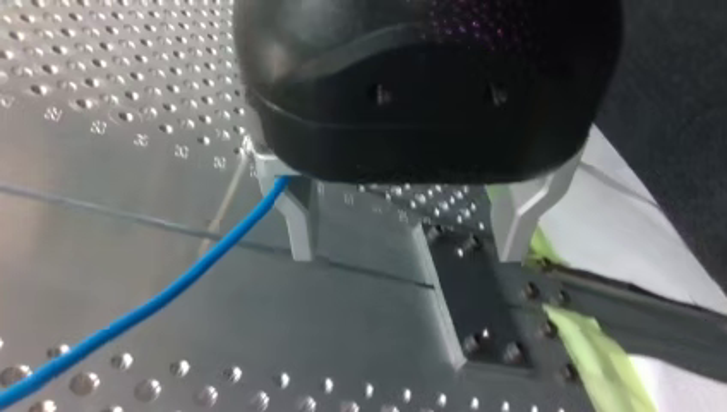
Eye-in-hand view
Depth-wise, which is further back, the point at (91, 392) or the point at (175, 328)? point at (175, 328)
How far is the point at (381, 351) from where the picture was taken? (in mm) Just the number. 249
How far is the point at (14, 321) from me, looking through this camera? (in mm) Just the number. 176
